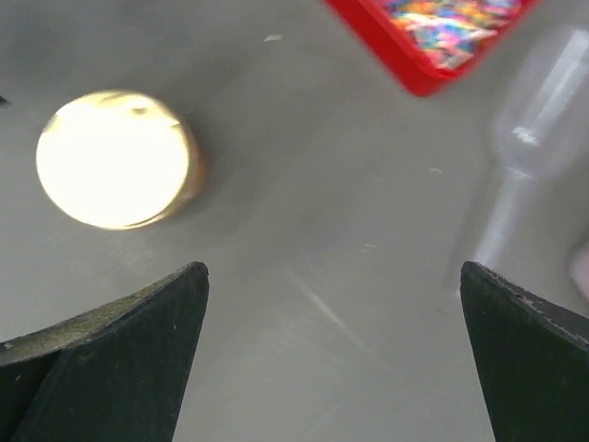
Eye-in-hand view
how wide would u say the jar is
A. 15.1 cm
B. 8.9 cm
B. 8.9 cm
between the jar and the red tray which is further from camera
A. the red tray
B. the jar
A. the red tray
